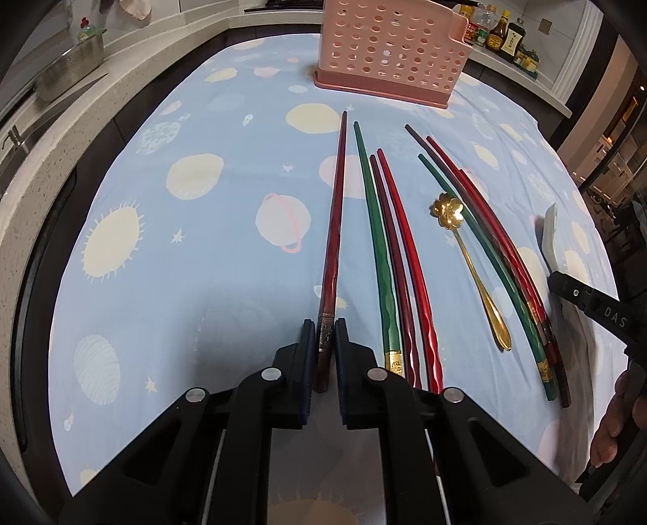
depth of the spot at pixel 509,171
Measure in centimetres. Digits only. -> 21.5
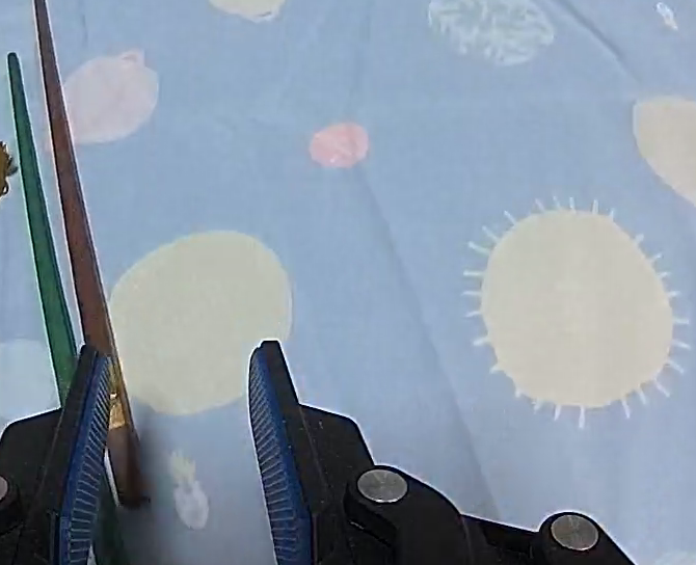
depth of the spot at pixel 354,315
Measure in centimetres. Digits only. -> 17.2
